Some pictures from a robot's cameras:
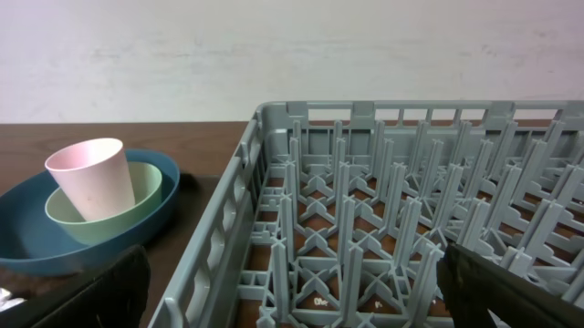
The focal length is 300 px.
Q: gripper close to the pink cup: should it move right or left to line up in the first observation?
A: Left.
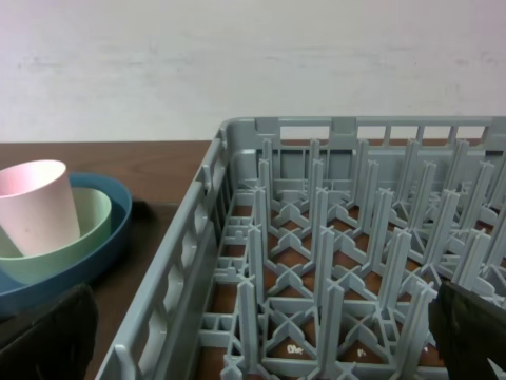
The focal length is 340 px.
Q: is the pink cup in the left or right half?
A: Left.
